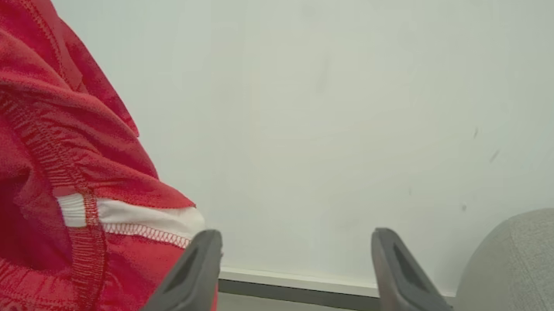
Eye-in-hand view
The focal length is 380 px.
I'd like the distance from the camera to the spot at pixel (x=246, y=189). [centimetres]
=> ~72.1cm.
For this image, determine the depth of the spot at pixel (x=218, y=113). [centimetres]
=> ~69.2cm.
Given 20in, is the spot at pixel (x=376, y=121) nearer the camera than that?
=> No.
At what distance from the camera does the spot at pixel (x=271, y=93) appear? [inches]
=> ~25.6in.
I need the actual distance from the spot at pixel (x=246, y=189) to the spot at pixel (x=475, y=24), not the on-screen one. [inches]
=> ~17.8in.
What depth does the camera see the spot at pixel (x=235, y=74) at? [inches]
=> ~26.1in.
